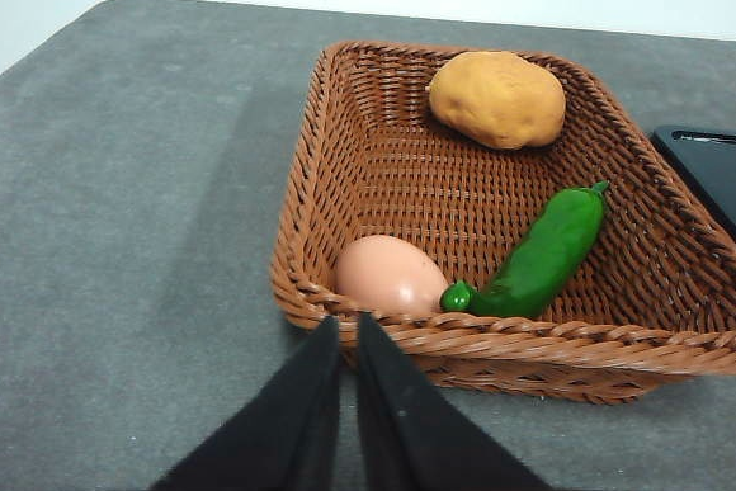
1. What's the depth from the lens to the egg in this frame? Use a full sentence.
In this image, the depth of the egg is roughly 9.9 inches.
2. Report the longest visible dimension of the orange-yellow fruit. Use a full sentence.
Along its longest axis, the orange-yellow fruit measures 3.7 inches.
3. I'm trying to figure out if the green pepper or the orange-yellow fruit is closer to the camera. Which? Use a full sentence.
Of the green pepper and the orange-yellow fruit, nearest the camera position is the green pepper.
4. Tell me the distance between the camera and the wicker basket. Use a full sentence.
Seen from the camera, the wicker basket lies at a depth of 16.0 inches.
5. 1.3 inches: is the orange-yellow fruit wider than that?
Yes.
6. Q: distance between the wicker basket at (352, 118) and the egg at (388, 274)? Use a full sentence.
The actual distance between the wicker basket and the egg is close to 7.1 inches.
